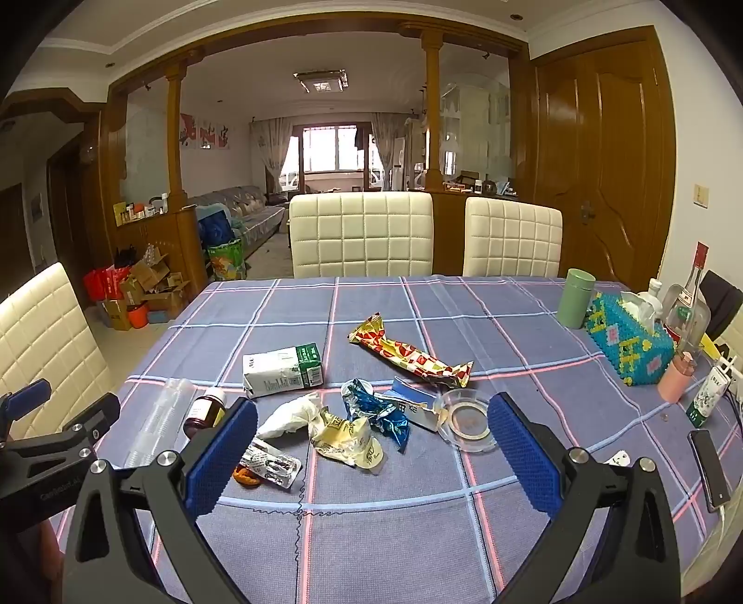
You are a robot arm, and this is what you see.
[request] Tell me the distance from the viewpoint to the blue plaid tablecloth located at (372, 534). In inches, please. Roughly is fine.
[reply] Around 8 inches.
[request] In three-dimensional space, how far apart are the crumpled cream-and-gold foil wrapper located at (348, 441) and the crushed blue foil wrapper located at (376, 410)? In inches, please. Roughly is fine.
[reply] Around 2 inches.
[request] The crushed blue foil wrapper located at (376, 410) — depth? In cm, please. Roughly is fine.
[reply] Around 31 centimetres.
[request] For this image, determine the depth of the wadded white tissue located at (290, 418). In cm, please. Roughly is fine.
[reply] Around 28 centimetres.
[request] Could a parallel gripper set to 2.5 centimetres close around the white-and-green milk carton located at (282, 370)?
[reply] No.
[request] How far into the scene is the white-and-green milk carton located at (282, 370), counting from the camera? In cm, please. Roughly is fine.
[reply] Around 34 centimetres.
